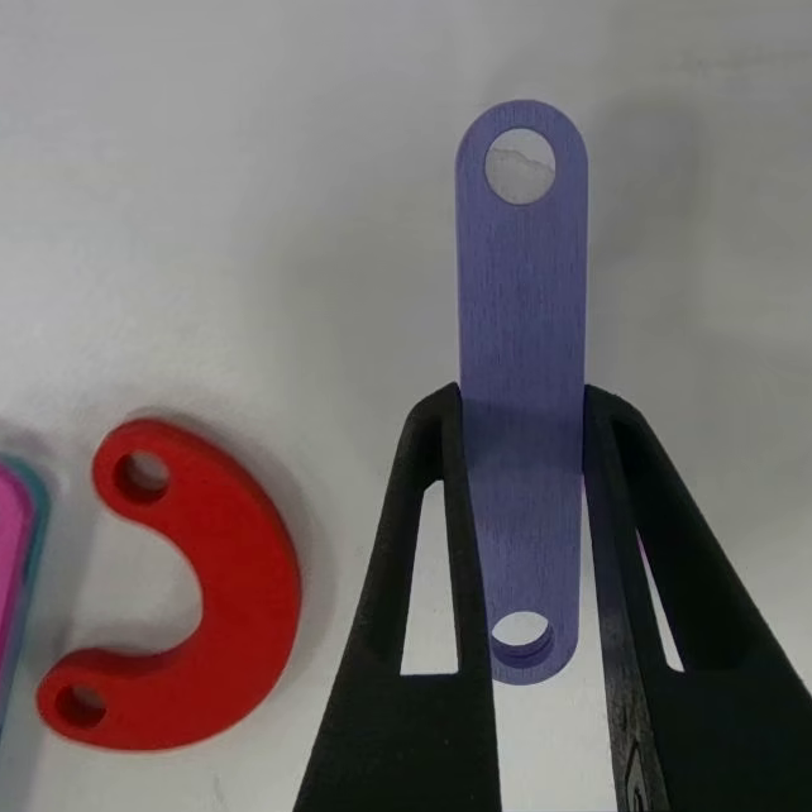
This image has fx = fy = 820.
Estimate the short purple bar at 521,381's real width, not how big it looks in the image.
0.019 m
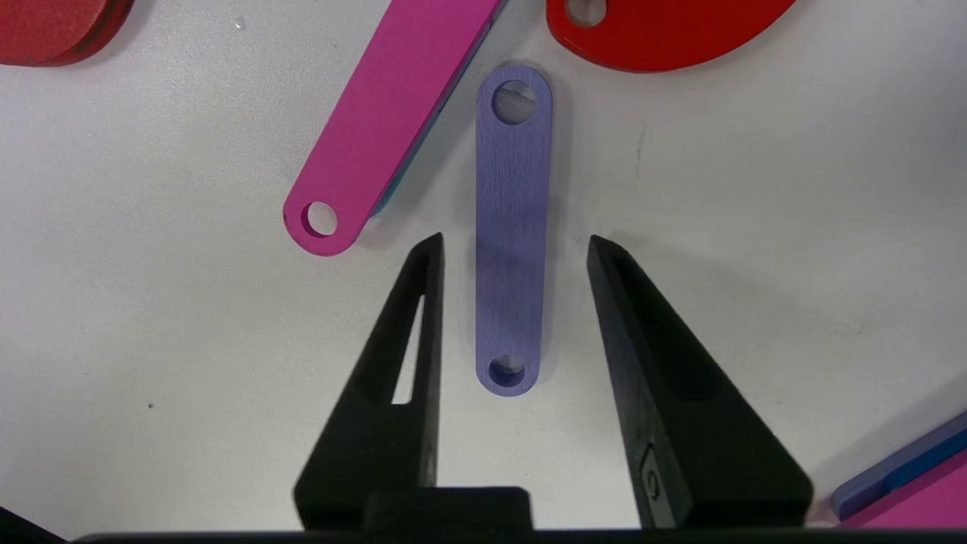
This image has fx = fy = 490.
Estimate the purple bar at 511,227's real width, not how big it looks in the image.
0.019 m
